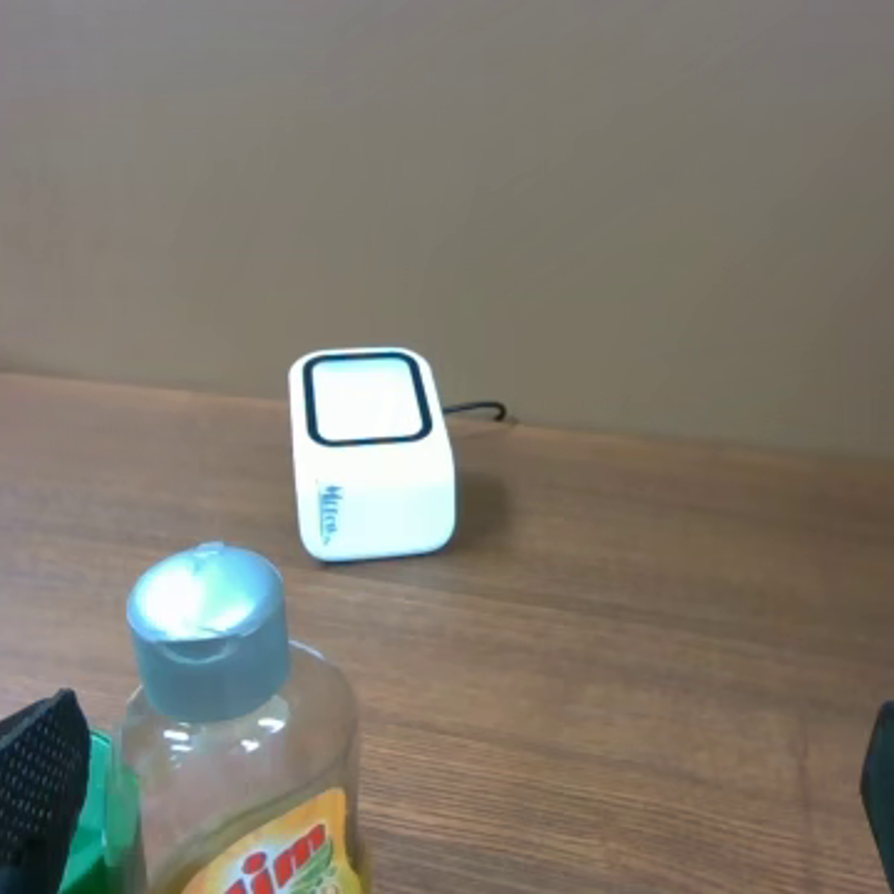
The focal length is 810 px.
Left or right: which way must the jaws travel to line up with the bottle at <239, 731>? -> left
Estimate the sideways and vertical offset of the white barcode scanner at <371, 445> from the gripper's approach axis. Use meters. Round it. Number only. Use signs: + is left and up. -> 0.06, -0.12
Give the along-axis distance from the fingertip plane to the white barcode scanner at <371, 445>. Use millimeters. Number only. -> 350
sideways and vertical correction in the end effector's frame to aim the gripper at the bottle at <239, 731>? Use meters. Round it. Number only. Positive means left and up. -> 0.05, -0.05
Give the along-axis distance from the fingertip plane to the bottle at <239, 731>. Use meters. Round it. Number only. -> 0.06
